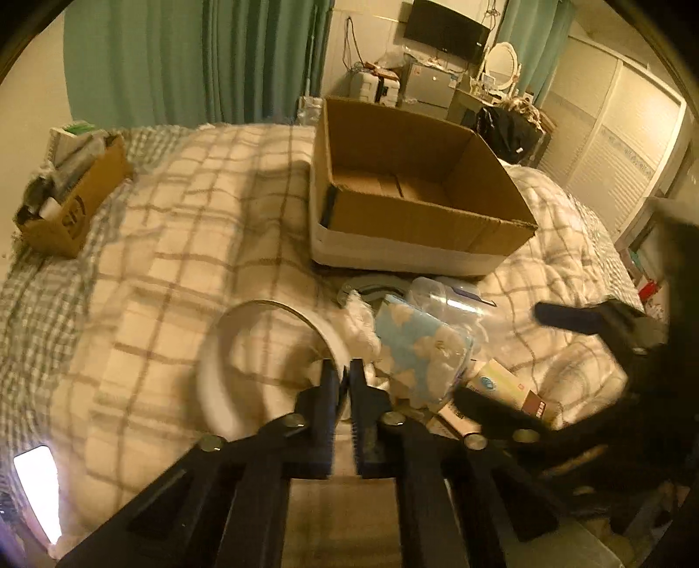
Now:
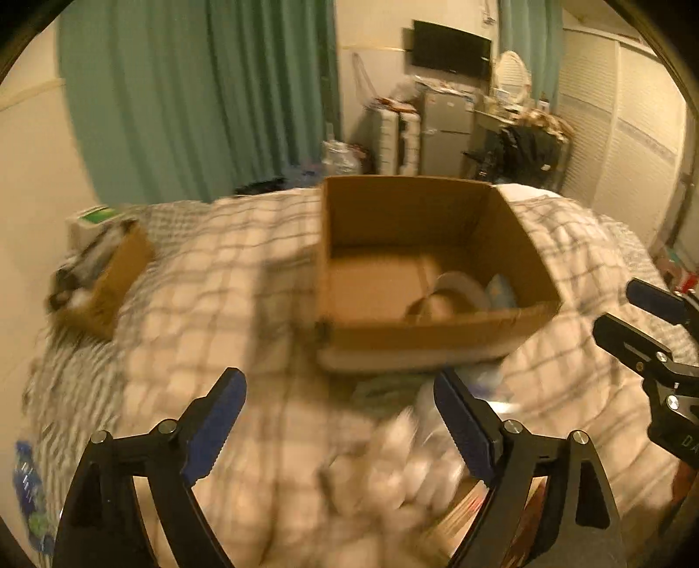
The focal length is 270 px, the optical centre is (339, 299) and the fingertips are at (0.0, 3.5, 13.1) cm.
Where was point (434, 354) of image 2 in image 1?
[420, 252]
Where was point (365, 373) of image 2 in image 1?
[354, 267]
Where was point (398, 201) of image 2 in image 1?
[390, 131]
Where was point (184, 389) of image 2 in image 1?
[164, 275]
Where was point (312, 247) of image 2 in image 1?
[301, 162]
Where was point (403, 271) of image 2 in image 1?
[385, 191]
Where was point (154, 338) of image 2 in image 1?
[132, 233]
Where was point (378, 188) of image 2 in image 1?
[374, 116]
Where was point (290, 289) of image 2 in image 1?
[279, 193]
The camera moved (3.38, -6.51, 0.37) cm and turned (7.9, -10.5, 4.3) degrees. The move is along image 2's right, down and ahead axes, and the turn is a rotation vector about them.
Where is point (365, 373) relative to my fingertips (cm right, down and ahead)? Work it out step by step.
Same point in image 1: (354, 267)
Lens distortion: small
Without the rotation = (354, 267) rotated by (-7.9, 10.5, -4.3) degrees = (403, 301)
Parallax in y = 301 - 373 = -72 px
Pixels from centre = 301 - 299 = 2 px
Depth = (focal length * move down - pixels from centre * move ahead) / parallax = (270 * (-6.51) - 2 * 0.37) / (-72) = (-1757.7 - 0.74) / (-72) = -1758.44 / (-72) = 24.4 cm
Right of the camera ≈ 2.4 cm
Down from the camera ≈ 6.9 cm
From the fingertips = (right, down, depth) - fingertips = (2.4, 6.9, 24.4) - (0.0, 3.5, 13.1) = (2.4, 3.4, 11.3) cm
Is that point where the fingertips would close? no
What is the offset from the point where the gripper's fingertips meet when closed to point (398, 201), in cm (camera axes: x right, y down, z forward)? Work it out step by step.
Same point in image 1: (390, 131)
Lens distortion: too large to triangulate
Estimated depth ≈ 30.0 cm
Right of the camera ≈ 7.0 cm
Down from the camera ≈ -11.6 cm
From the fingertips = (right, down, depth) - fingertips = (7.0, -11.6, 30.0) - (0.0, 3.5, 13.1) = (7.0, -15.1, 16.9) cm
Is that point where the fingertips would close? no
